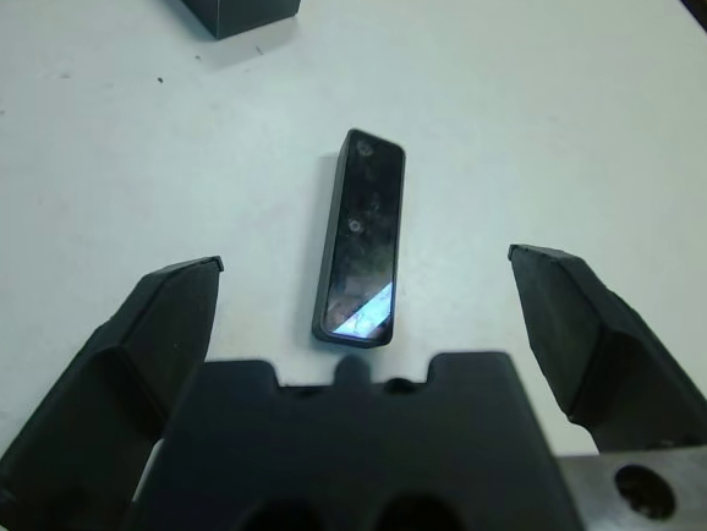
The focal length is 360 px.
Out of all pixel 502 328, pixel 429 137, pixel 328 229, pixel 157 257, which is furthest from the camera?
pixel 429 137

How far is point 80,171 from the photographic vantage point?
12.4 cm

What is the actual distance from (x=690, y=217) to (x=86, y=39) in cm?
37.6

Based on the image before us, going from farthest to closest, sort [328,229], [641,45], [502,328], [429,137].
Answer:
[641,45] > [429,137] > [502,328] > [328,229]

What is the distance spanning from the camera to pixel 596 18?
12.39 inches

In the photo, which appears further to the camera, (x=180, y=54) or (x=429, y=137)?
(x=429, y=137)

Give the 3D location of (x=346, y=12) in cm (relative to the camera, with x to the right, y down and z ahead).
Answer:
(-0.4, -13.7, 20.0)

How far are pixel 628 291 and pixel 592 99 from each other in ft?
0.49

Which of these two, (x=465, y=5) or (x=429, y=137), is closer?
(x=429, y=137)

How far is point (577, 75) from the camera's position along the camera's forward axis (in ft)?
0.88

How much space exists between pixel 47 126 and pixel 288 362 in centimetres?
11.5

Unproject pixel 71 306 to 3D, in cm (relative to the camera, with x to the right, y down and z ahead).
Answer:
(-8.5, 1.2, 11.1)

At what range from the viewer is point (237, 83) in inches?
6.26

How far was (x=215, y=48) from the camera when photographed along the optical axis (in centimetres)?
16.1

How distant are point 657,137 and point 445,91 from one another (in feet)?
0.67

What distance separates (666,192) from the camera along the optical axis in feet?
0.85

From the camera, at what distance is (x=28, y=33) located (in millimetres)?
134

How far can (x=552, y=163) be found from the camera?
221 mm

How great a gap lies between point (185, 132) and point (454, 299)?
0.426 ft

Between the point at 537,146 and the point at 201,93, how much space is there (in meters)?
0.19

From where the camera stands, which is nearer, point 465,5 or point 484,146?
point 484,146

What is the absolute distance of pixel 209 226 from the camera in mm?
134

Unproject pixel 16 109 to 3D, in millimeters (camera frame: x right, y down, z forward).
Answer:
(-114, -53, 123)
